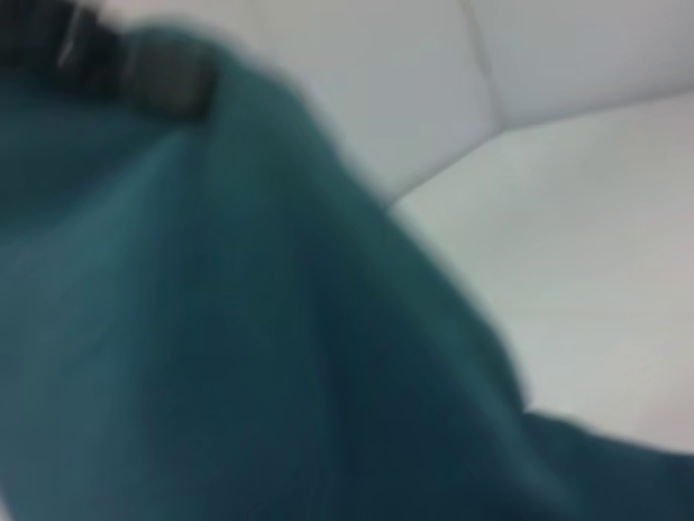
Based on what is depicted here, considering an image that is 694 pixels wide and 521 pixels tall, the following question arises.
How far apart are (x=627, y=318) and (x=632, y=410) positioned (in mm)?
99

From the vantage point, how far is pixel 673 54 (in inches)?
35.26

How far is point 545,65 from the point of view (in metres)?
1.027

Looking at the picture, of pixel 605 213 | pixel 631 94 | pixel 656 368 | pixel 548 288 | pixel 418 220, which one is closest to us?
pixel 656 368

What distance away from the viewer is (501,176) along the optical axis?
854 millimetres

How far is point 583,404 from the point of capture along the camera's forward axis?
0.357 meters

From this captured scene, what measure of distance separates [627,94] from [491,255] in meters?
0.494

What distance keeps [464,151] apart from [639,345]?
0.692 m

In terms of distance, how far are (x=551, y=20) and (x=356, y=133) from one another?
0.347 metres

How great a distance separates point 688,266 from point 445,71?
635mm

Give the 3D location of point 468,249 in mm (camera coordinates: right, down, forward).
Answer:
(116, -10, 648)

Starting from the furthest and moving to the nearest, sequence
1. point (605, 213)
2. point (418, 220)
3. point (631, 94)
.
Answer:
point (631, 94), point (418, 220), point (605, 213)

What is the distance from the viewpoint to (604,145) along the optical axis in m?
0.817

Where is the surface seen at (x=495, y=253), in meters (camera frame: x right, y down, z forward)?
(0.135, -0.007, 0.615)

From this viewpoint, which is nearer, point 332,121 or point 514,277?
point 514,277

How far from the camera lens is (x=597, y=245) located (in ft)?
1.793

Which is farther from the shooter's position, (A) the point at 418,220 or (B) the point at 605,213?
(A) the point at 418,220

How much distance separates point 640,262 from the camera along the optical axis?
49.0cm

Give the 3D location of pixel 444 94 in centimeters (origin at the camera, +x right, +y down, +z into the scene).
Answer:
(14.4, -24.6, 101.4)

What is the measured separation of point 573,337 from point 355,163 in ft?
1.688

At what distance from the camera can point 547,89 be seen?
3.417 feet

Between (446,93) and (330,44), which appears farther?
(446,93)

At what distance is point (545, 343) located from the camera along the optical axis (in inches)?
16.99
